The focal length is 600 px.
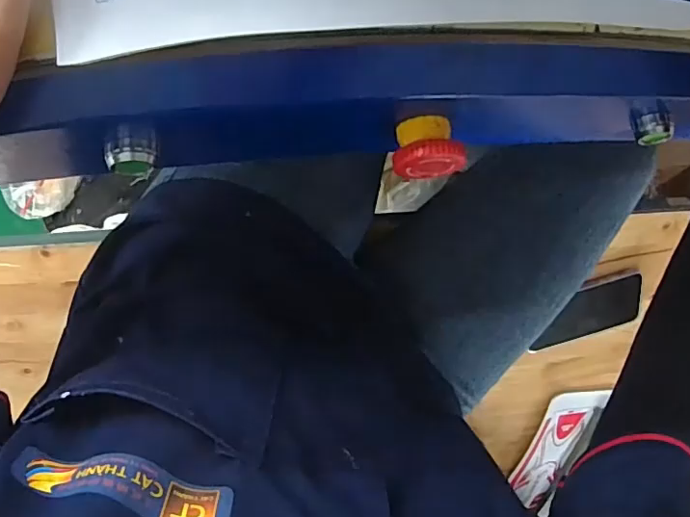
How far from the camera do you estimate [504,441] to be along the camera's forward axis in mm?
795

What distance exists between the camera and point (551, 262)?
500mm

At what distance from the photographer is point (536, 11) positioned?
230 mm

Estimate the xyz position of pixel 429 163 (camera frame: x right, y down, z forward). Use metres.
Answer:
(0.045, -0.048, 0.304)

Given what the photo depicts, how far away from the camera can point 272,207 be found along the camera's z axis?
467mm

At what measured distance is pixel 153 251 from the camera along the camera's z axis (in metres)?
0.435

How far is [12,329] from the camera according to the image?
58.6cm

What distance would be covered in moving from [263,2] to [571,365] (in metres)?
0.665

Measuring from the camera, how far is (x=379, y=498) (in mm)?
247

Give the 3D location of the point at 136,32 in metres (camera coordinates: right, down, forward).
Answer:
(-0.079, -0.088, 0.207)

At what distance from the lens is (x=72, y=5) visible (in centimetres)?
19.8

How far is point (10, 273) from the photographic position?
21.93 inches

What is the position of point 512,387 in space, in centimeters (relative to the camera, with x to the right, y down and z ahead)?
(22.1, 16.7, 74.0)
